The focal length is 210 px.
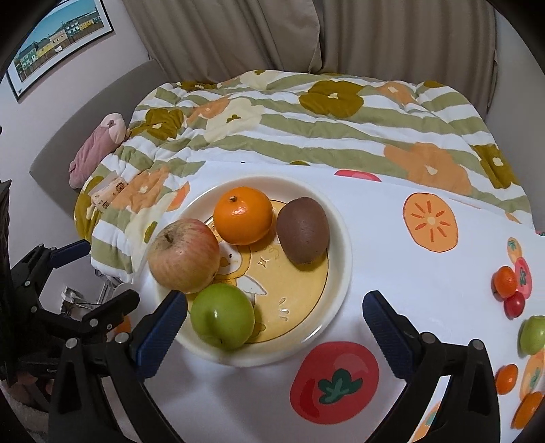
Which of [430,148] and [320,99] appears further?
[320,99]

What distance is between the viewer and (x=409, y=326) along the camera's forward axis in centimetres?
7.0

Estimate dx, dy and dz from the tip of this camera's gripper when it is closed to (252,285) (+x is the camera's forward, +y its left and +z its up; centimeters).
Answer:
(7.0, 2.1, -1.5)

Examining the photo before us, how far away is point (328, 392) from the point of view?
0.138 metres

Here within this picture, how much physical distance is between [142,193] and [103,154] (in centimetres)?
35.7

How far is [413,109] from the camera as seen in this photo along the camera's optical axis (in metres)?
0.587

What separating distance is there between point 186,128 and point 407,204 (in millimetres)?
886

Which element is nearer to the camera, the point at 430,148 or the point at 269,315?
the point at 269,315

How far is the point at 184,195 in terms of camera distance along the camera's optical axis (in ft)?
0.968

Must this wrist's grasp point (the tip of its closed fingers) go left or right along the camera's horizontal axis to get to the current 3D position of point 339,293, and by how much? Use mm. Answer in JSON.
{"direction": "right", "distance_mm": 51}

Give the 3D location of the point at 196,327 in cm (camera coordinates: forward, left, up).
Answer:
(14.5, 6.0, -7.5)

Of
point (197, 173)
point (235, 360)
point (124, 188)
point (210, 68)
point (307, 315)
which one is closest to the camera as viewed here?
point (235, 360)

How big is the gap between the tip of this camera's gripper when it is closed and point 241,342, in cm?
5.8

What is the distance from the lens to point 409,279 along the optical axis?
0.569 feet

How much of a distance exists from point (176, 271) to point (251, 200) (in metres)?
0.092

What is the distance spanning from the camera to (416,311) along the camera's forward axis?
6.14 inches

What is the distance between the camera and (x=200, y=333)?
0.143 m

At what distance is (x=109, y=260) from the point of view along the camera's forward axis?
55.1cm

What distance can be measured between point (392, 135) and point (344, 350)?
0.628 meters

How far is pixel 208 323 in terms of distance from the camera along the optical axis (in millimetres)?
141

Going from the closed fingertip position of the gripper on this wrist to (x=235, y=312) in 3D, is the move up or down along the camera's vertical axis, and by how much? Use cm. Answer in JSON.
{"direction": "down", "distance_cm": 2.2}

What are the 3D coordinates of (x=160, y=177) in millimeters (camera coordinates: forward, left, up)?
(665, 411, 205)

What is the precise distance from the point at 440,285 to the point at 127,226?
2.492 feet

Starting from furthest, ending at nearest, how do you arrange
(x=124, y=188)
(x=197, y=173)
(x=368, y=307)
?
(x=124, y=188), (x=197, y=173), (x=368, y=307)

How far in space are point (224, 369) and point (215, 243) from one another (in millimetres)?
123

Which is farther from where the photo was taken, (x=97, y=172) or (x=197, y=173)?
(x=97, y=172)

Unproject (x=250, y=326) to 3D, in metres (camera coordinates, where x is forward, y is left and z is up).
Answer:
(0.151, 0.018, -0.072)
